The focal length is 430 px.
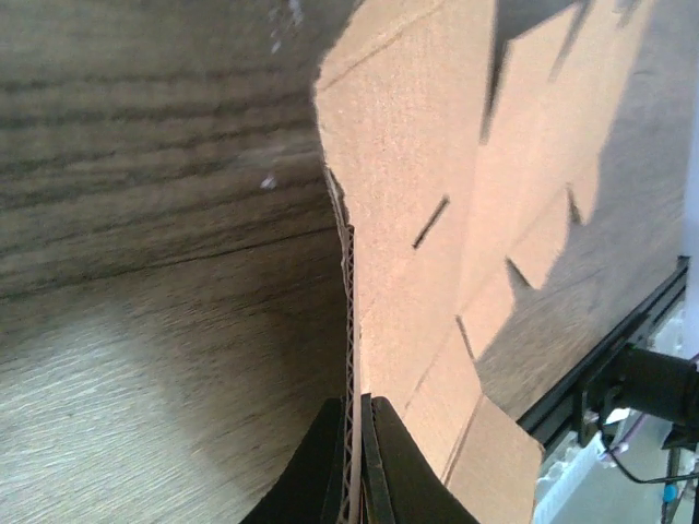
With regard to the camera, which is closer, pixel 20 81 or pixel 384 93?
pixel 20 81

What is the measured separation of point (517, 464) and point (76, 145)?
0.284m

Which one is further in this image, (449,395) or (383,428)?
(449,395)

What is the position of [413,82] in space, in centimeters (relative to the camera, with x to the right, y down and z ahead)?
(2.7, -8.3, 19.3)

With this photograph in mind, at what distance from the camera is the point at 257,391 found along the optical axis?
0.164 meters

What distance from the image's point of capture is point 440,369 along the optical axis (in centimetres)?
24.1

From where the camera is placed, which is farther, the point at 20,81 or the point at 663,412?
the point at 663,412

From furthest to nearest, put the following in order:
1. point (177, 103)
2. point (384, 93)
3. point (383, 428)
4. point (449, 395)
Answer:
point (449, 395) → point (384, 93) → point (177, 103) → point (383, 428)

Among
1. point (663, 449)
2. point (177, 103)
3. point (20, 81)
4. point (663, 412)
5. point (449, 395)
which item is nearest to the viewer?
point (20, 81)

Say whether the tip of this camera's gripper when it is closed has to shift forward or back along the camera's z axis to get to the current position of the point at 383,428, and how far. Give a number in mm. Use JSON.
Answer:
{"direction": "back", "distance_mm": 20}

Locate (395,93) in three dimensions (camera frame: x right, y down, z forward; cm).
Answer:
(1.8, -7.5, 18.7)

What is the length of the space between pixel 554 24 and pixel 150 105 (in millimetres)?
264

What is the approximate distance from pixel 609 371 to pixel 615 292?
0.081 meters

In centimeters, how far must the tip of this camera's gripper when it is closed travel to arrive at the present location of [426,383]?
14.6

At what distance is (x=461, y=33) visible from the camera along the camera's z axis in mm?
211

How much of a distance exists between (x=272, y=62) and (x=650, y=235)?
507 millimetres

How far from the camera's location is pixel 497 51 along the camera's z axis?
0.784 feet

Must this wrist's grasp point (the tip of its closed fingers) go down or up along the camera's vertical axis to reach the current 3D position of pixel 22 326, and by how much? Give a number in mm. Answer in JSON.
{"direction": "up", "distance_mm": 18}

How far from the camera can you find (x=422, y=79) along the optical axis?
0.646 feet

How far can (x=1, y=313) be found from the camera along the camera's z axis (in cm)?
10.9

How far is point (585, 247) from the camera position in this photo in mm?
366

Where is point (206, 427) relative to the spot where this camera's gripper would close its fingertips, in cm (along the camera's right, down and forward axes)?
(-5.3, 2.3, 5.7)

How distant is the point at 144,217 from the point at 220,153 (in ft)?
0.106

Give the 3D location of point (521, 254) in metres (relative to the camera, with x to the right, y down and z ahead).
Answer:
(0.114, -0.007, 0.290)

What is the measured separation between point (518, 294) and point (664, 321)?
426 millimetres

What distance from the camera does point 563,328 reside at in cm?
35.6

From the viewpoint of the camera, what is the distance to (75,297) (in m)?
0.120
